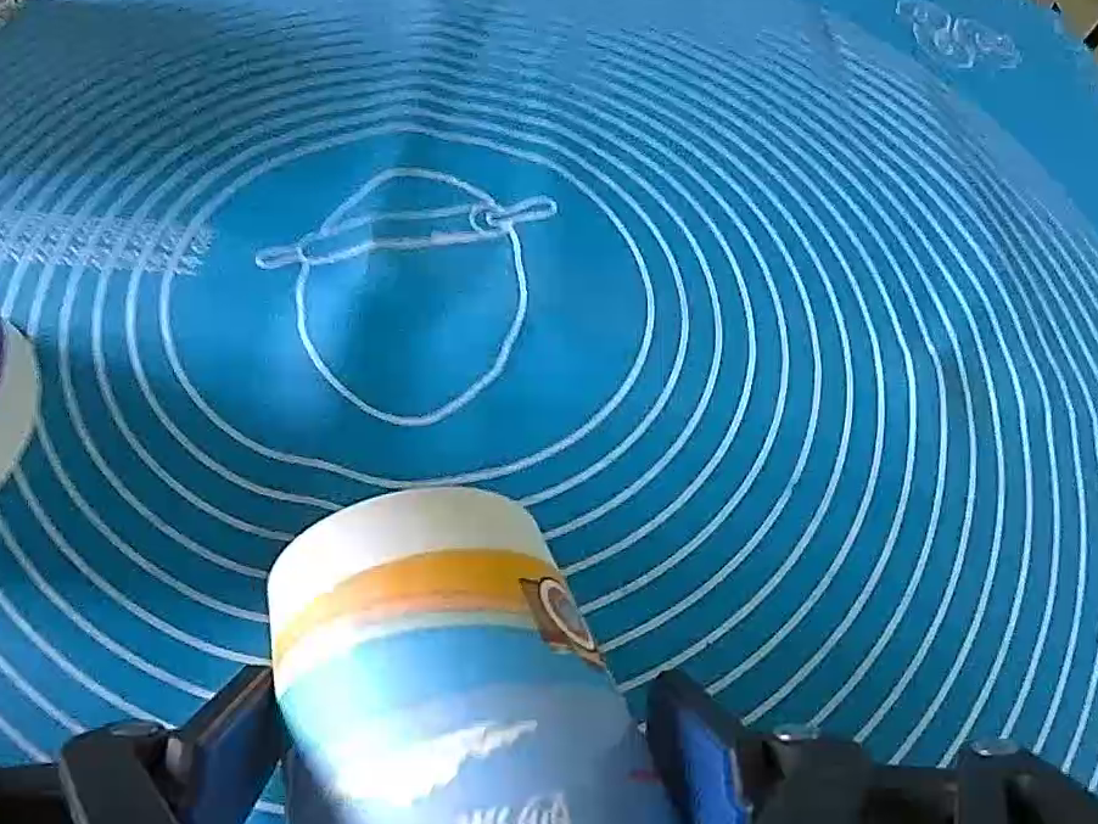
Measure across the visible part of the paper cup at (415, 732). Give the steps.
Real size ≈ 4.6 cm
Edge pixels: (292, 744), (630, 712)
Size in pixels = √((630 − 292)² + (744 − 712)²) = 340 px
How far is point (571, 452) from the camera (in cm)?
21.6
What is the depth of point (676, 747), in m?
0.122
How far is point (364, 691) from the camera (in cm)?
11.5
